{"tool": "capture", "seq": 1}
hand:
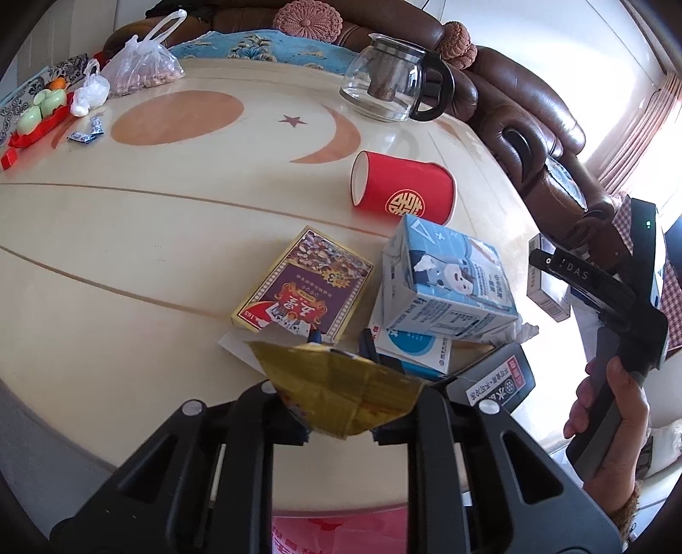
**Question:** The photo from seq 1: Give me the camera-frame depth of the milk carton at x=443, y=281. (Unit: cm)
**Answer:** 13.2

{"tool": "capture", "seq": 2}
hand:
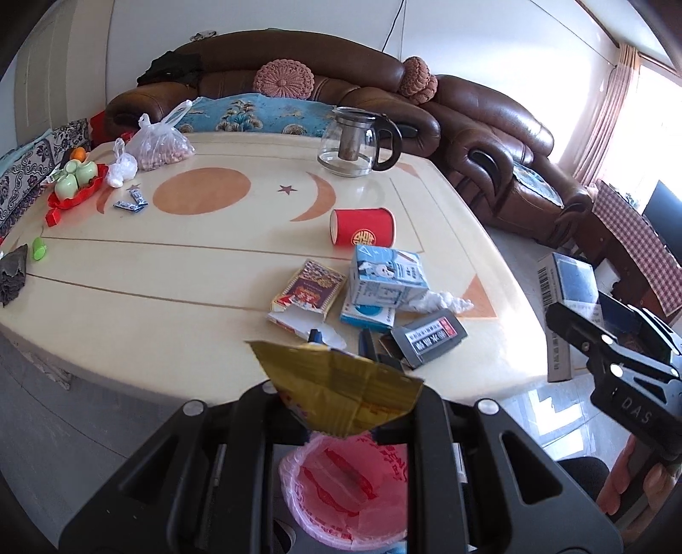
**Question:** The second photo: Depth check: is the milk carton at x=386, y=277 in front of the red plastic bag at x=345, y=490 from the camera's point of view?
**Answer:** yes

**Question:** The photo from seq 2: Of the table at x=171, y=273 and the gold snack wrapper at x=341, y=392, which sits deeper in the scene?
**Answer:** table

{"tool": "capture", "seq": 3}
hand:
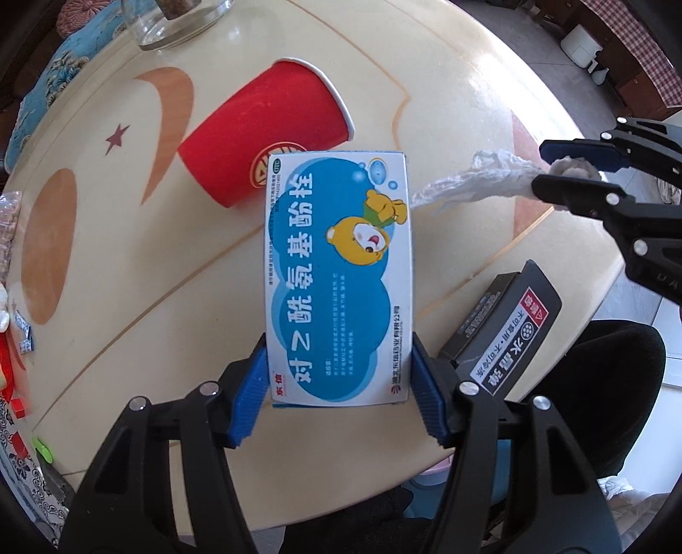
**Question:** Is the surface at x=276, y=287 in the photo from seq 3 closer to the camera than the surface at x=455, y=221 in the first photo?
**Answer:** yes

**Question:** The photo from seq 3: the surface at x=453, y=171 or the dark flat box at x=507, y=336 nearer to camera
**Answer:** dark flat box at x=507, y=336

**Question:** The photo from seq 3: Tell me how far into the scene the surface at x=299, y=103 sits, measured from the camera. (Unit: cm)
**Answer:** 11.0

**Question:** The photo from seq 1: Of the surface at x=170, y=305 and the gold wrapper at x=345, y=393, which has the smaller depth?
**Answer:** gold wrapper at x=345, y=393

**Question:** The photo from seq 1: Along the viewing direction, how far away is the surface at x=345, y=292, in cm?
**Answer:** 16.4

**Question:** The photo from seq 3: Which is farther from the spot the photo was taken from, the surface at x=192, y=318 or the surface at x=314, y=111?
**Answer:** surface at x=192, y=318

